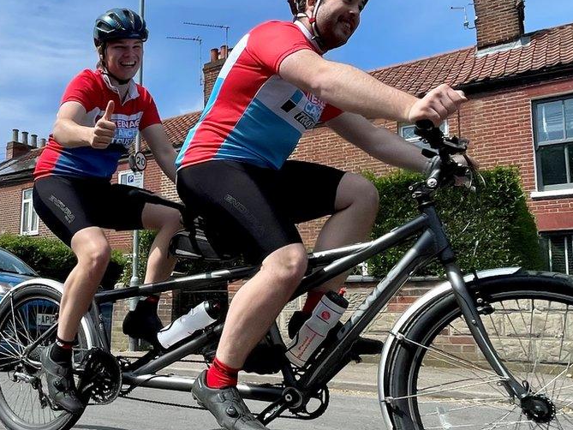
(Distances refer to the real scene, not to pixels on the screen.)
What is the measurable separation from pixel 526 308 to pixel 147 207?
1.95m

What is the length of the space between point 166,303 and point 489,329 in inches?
97.0

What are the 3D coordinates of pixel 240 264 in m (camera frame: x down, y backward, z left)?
(0.22, -3.00, 0.21)

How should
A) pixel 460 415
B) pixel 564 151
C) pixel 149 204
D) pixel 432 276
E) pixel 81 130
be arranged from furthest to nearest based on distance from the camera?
pixel 564 151, pixel 432 276, pixel 149 204, pixel 81 130, pixel 460 415

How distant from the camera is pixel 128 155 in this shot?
3.94 m

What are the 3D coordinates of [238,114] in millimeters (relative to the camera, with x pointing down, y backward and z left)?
(-411, -2693, 197)

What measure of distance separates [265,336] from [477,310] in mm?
849

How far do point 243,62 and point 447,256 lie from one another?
43.3 inches

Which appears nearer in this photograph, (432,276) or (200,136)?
(200,136)

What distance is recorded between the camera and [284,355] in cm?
269

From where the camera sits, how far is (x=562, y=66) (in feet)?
44.8

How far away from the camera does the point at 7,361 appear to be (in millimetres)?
3746

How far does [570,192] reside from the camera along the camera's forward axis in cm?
1340

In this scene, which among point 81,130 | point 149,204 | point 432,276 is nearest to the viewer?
point 81,130

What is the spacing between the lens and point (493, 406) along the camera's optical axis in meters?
2.43

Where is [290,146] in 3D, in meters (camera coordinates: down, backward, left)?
(-0.28, -2.75, -0.02)

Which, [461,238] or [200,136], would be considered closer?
[200,136]

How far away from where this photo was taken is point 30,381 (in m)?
3.48

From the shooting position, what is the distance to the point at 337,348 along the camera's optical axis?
260cm

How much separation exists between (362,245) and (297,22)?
0.94m

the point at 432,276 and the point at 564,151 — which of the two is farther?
the point at 564,151

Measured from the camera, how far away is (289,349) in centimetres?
269

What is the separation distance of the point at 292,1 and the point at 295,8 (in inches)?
1.4
